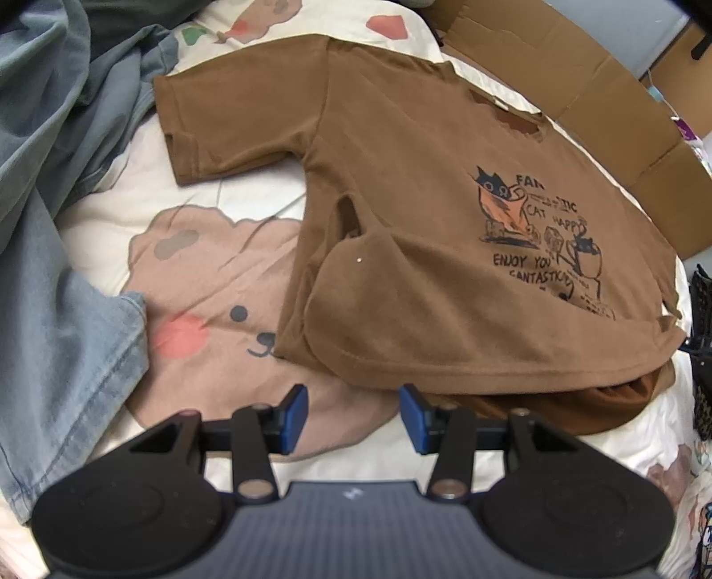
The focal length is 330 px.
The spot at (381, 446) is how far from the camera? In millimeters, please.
Looks like 186 mm.
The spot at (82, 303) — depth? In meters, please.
Maybe 0.147 m.
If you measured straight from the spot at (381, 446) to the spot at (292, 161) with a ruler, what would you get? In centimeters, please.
That's roughly 21.1 cm.
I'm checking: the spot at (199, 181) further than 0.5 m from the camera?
no
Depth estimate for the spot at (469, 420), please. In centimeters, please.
It's roughly 8.7 cm from the lens.
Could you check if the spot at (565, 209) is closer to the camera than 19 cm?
no
